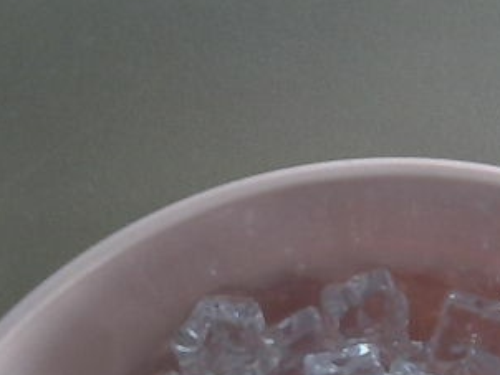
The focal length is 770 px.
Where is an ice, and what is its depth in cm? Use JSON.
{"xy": [224, 349], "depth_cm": 19.2}
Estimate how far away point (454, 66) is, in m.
0.244
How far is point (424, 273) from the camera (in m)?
0.185
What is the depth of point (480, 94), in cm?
24.3
